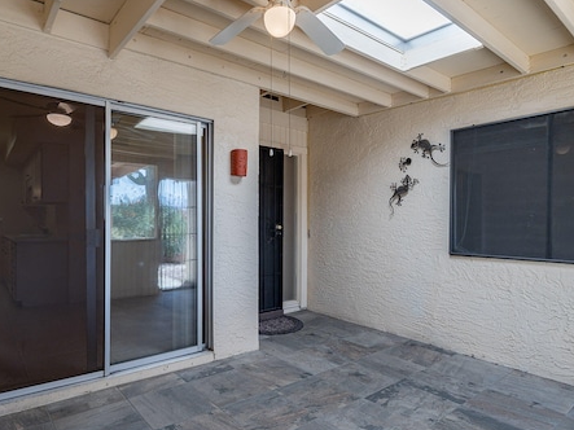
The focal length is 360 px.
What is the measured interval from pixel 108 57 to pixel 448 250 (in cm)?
355

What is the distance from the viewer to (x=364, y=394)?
9.07 ft

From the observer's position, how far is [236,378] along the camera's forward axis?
2.88 m

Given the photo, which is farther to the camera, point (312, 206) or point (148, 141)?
point (312, 206)

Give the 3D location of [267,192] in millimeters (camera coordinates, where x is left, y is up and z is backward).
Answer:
(291, 297, -4881)

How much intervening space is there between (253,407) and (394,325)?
229 centimetres

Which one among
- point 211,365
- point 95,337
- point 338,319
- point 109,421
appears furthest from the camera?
point 338,319

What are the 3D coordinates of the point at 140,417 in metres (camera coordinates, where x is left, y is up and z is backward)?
(0.96, -1.32, -2.22)

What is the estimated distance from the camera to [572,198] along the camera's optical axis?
10.5ft

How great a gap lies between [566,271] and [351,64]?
2.45 m

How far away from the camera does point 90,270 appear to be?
250 cm

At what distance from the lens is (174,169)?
9.94 feet

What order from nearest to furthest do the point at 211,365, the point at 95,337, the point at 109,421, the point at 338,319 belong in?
the point at 109,421 → the point at 95,337 → the point at 211,365 → the point at 338,319

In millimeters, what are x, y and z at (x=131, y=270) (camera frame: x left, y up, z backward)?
(1246, -441, -2744)

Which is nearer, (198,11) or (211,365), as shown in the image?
(198,11)

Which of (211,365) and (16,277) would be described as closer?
(16,277)

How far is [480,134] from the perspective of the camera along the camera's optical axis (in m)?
3.69

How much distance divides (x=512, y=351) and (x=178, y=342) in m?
2.97

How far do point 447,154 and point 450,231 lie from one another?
0.77 meters

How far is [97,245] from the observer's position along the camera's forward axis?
2537 millimetres

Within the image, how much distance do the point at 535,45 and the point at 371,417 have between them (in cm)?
313

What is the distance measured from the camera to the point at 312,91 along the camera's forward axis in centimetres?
399

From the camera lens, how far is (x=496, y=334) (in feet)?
11.7
